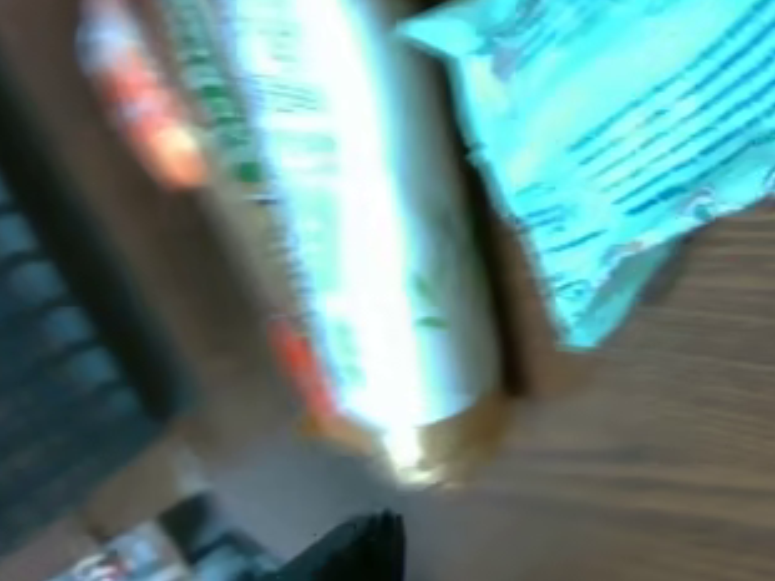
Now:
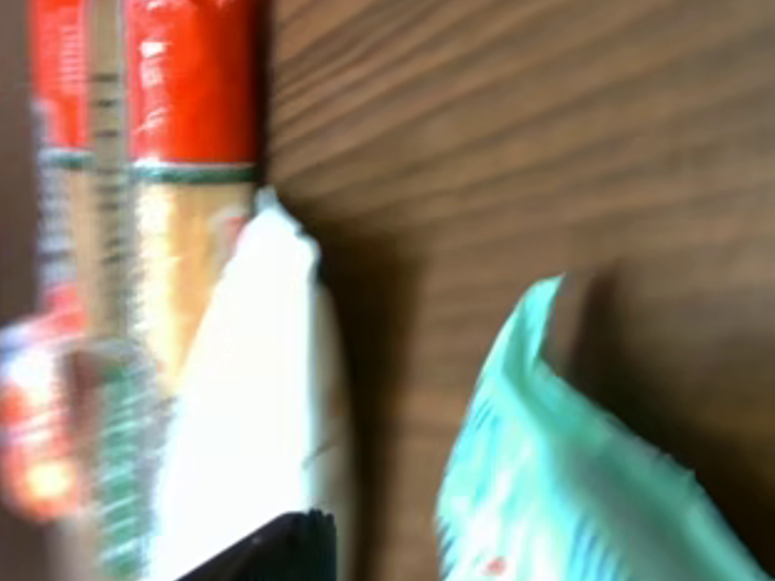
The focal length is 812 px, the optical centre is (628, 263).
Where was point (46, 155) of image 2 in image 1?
out of view
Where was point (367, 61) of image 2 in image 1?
out of view
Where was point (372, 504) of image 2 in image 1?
hidden
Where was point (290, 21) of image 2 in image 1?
out of view
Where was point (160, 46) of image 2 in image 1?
out of view
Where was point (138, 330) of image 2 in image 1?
out of view
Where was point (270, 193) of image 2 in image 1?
out of view
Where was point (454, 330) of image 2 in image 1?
out of view
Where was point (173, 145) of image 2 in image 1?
out of view
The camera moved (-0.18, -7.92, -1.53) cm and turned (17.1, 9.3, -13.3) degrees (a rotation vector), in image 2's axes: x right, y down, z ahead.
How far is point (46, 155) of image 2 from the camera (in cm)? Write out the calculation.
Same point in image 1: out of view, so can't triangulate
Estimated depth ≈ 23.7 cm
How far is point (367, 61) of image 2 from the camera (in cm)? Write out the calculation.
Same point in image 1: out of view, so can't triangulate
Estimated depth ≈ 20.2 cm
